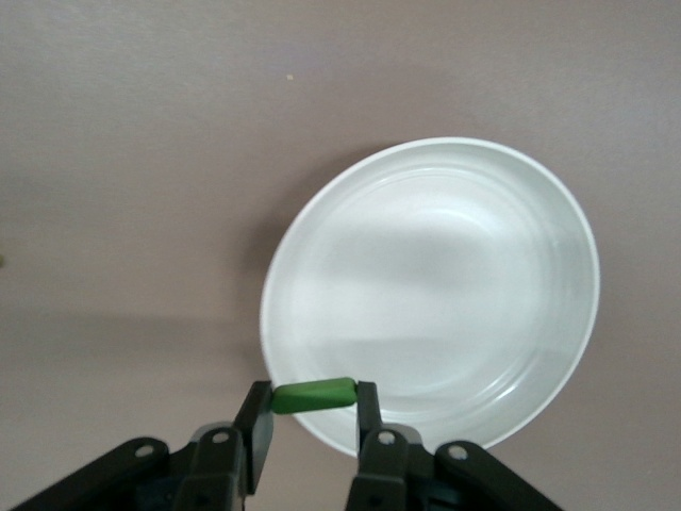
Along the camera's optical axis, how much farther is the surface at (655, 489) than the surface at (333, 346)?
2.8 in
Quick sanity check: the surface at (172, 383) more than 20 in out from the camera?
Nope
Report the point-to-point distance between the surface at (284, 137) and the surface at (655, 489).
15.1 in
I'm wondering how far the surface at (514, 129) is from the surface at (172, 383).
10.0 in
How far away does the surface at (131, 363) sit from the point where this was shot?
9.6 in
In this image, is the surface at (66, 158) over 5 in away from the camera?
Yep
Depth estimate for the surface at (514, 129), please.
9.4 in
